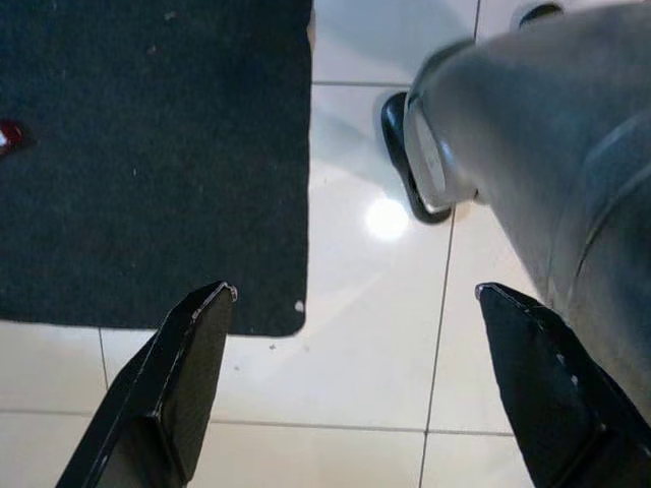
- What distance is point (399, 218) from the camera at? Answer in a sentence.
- The distance from the camera to point (399, 218) is 608 mm.
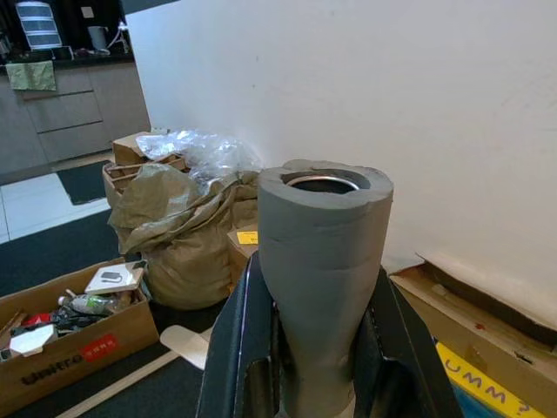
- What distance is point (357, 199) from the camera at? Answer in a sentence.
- The distance from the camera to point (357, 199) is 60 mm.
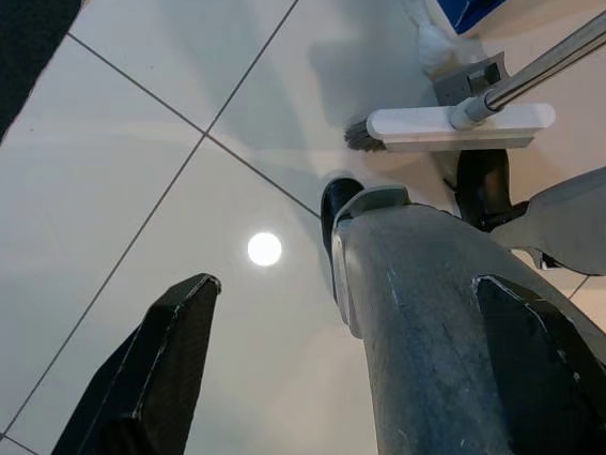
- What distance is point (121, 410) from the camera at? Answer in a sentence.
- The distance from the camera to point (121, 410) is 67 mm.
